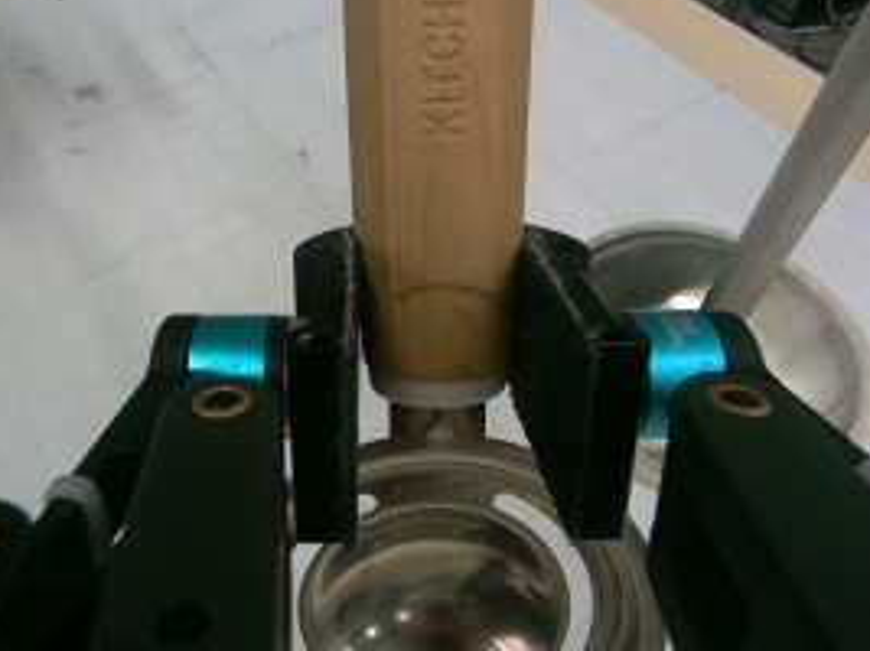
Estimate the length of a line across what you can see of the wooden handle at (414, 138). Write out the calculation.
True size ≈ 2.3 cm
Edge pixels: (353, 138), (526, 138)
Apparent size = 526 − 353 = 173 px
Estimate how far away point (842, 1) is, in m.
1.501
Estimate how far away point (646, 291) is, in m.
0.334
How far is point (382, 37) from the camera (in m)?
0.088
